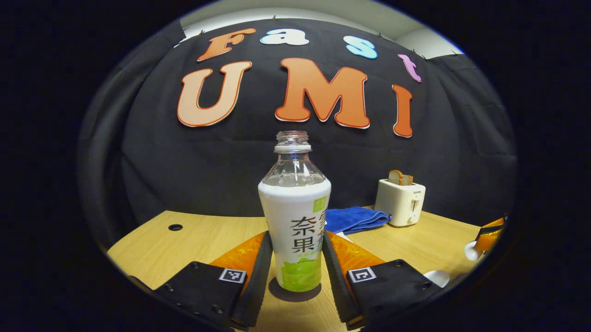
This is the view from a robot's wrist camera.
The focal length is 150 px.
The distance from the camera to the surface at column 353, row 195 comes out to 559 millimeters.
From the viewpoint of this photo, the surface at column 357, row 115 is 487 millimeters away.
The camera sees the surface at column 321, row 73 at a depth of 451 millimeters.
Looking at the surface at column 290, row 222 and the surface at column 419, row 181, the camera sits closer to the surface at column 290, row 222.
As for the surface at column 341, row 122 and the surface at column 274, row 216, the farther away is the surface at column 341, row 122.
